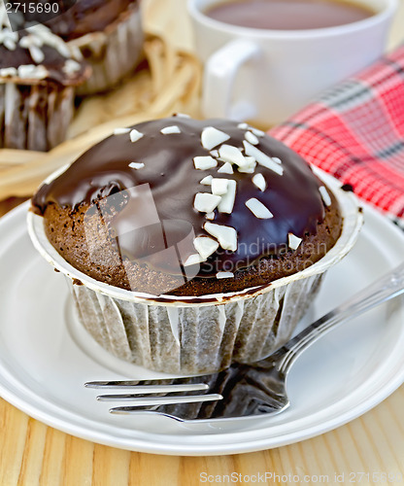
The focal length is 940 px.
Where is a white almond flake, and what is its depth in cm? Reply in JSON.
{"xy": [262, 158], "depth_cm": 23.3}
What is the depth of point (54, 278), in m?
0.266
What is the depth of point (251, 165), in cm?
23.0
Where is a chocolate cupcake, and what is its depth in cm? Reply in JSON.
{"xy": [192, 242], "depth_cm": 21.8}
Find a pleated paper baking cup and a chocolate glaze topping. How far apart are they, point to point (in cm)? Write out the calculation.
Pleated paper baking cup: at (203, 315), depth ≈ 22.5 cm
Chocolate glaze topping: at (185, 187), depth ≈ 22.4 cm
Offset in the image plane ≈ 3.1 cm
Depth offset = 22.5 - 22.4 = 0.1 cm
Distance = √(offset in the image plane² + depth offset²) = √(3.1² + 0.1²) = 3.1 cm
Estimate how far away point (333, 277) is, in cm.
26.8
